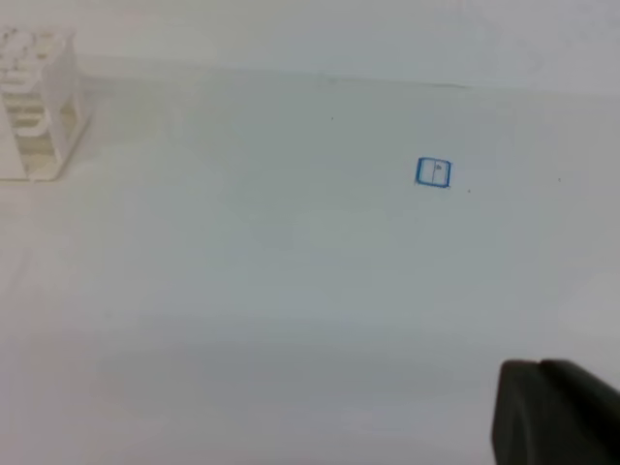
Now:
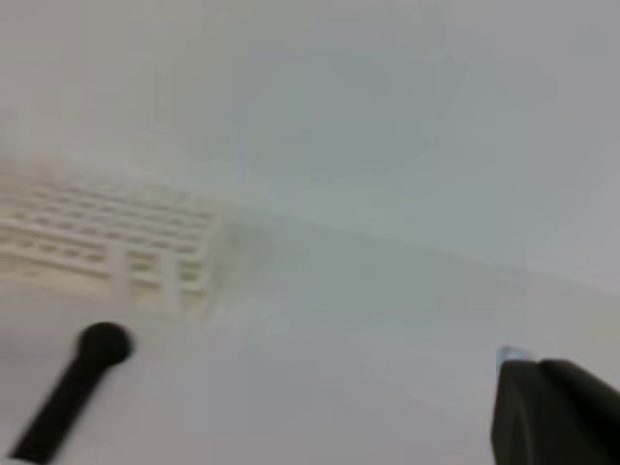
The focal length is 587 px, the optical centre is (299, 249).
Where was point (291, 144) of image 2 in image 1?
out of view
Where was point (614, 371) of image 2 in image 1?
[555, 150]
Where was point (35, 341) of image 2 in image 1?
out of view
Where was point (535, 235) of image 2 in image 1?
[452, 22]
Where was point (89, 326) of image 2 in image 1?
out of view
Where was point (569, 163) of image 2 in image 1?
out of view
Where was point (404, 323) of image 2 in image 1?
[319, 137]
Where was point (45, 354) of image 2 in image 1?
out of view
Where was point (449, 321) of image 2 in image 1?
[370, 128]
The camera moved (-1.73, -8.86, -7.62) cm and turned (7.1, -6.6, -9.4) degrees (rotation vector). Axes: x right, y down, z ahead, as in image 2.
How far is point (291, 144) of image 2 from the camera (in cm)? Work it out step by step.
Match in image 1: out of view, so can't triangulate
Depth by eye ≈ 60.8 cm
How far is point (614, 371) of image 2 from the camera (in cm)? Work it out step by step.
Match in image 1: (555, 150)
Lens distortion: small
With the camera's turn undone = (555, 150) rotated by (-7.1, 6.6, 9.4) degrees = (645, 271)
Shift in y = 271 − 371 = -100 px
Pixels from centre = 271 − 249 = 22 px
Depth = (focal length × move down − pixels from centre × move ahead) / shift = (587 × (-8.86) − 22 × (-7.62)) / (-100) = (-5200.82 − (-167.64)) / (-100) = -5033.18 / (-100) = 50.3 cm
